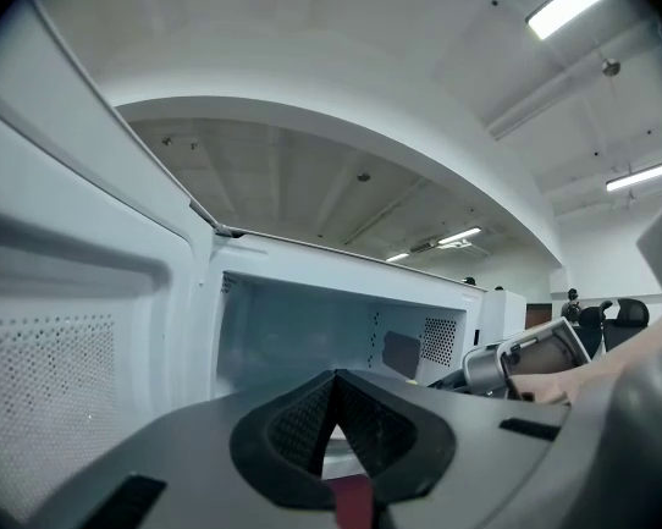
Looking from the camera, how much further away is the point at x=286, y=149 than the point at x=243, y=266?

230 cm

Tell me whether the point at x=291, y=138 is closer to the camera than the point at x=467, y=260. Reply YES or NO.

YES

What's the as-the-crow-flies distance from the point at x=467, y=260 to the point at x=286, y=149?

508 cm

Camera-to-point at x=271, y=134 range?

220 cm

